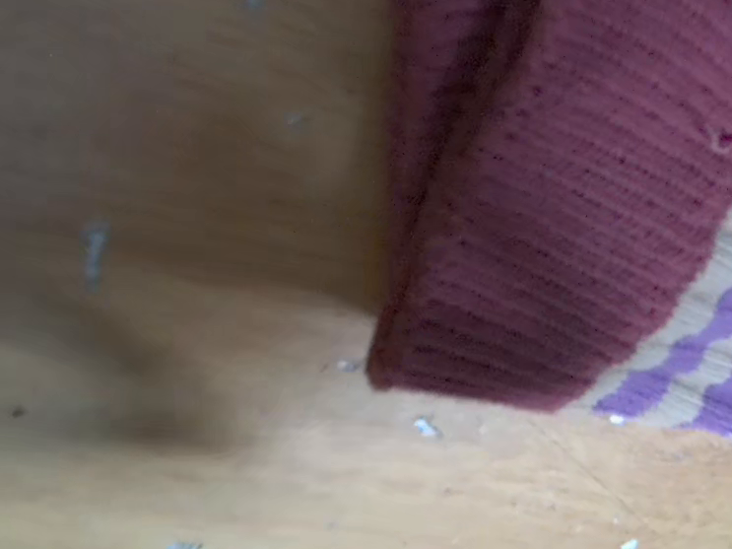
What is the distance between the camera and the spot at pixel (145, 239)? Roughly is fine.
0.11 m.

Report the depth value at the overlapped cuffs at pixel (575, 205). Roughly is fine.
0.10 m.

distance the spot at pixel (98, 267) and the overlapped cuffs at pixel (575, 205)
Roughly is fine.
0.07 m.

what's the gap in depth from the spot at pixel (453, 279) to the spot at pixel (273, 385)
Roughly is fine.
0.02 m.

How far is the spot at pixel (656, 488) from where the picture was taken? Roughly is fine.
0.15 m.

Say the depth of the spot at pixel (98, 267). Roughly is fine.
0.11 m.

What is the depth value of the spot at pixel (135, 138)? Roughly is fine.
0.10 m.

